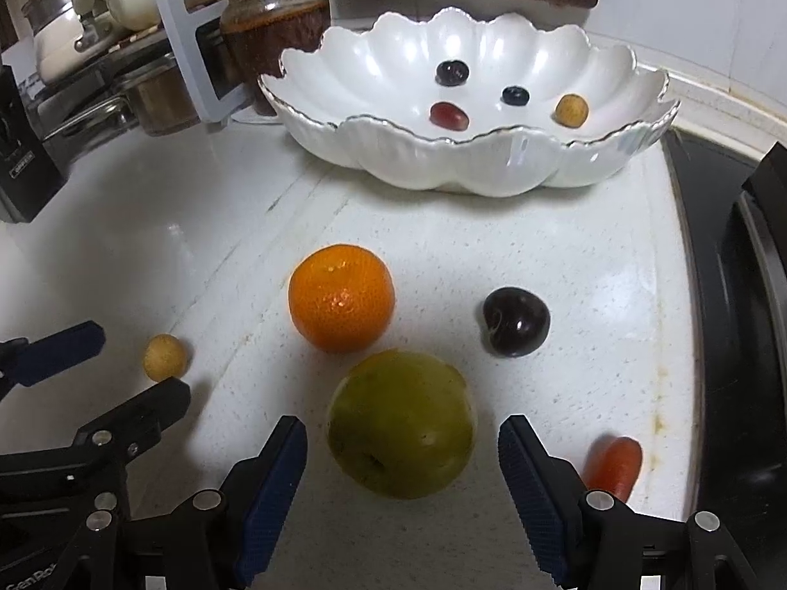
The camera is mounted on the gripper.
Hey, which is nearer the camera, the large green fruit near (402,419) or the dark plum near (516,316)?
the large green fruit

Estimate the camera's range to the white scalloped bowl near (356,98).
29.5 cm

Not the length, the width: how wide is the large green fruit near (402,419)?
4.3 cm

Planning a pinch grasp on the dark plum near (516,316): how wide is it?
2.6 cm

